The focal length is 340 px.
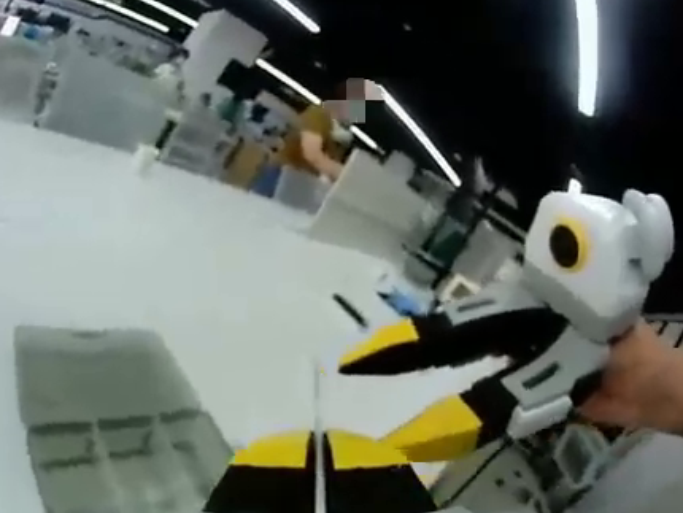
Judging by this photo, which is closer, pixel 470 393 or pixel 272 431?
pixel 470 393

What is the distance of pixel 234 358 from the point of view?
40.8 centimetres

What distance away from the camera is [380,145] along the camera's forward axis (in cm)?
550.7

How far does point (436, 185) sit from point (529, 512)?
5705 mm

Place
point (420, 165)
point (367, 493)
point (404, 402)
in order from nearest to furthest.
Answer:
1. point (367, 493)
2. point (404, 402)
3. point (420, 165)

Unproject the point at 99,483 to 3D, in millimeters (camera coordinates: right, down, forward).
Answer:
(-181, 169, 161)

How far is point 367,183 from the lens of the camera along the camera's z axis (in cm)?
133.0

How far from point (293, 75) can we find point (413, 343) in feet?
18.571

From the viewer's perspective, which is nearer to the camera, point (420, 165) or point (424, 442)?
point (424, 442)

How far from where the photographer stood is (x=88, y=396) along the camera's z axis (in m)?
0.206

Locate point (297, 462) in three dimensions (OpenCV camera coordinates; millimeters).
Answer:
(-11, 55, 78)

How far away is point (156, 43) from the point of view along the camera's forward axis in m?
3.615

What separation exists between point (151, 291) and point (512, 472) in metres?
2.973

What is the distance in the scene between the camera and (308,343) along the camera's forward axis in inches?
22.01

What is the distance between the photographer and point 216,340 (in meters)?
0.419

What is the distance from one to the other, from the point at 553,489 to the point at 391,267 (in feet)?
7.975

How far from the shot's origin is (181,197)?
32.63 inches

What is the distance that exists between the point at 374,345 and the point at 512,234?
575.5cm

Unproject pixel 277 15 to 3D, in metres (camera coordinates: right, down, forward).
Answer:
(-0.842, -3.594, 3.990)

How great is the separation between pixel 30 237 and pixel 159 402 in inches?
12.81

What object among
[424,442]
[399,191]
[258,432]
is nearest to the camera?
[424,442]

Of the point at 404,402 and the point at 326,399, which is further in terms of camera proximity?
the point at 404,402

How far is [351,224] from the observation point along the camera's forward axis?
1398 mm
